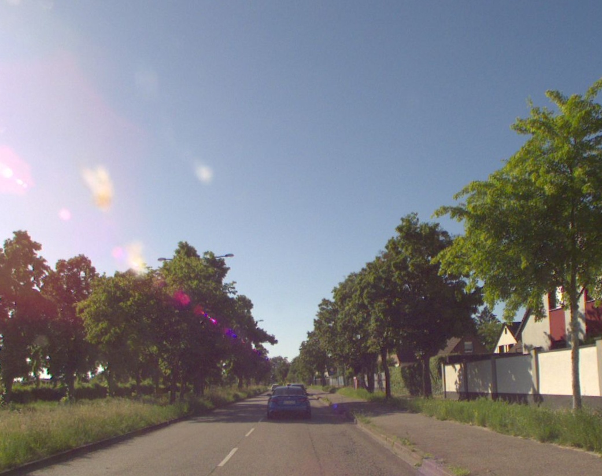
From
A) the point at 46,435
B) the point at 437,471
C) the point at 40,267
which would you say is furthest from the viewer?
the point at 40,267

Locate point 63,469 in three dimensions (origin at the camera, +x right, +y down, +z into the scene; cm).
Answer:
(-478, 445, 1035)

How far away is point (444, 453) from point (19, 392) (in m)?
56.7

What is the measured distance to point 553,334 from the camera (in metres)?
26.2

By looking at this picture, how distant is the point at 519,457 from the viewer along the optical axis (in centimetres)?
895

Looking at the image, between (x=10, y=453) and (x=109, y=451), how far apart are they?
368cm

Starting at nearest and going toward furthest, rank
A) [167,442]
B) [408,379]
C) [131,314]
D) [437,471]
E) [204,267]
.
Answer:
[437,471]
[167,442]
[131,314]
[204,267]
[408,379]

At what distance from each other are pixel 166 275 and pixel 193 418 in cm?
954

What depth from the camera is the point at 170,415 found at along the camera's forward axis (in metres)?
23.6

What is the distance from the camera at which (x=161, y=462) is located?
1078 centimetres

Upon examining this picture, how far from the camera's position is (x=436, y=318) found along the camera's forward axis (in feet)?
81.8

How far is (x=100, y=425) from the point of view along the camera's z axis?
50.9 feet

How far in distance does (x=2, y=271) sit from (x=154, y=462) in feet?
124

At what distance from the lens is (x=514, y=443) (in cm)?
1075

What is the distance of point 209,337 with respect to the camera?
38.4 m

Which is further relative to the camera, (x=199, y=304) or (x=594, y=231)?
(x=199, y=304)

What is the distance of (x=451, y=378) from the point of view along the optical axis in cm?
3072

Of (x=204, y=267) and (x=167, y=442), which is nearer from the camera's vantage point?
(x=167, y=442)

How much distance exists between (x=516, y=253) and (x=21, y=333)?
40.4 metres

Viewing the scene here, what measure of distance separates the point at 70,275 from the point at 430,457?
51.7m

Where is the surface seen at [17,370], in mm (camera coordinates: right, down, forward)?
(-22844, 10282, 43197)

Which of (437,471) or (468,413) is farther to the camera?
(468,413)

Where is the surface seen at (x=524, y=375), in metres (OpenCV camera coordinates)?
(8.51, 5.12, 21.01)
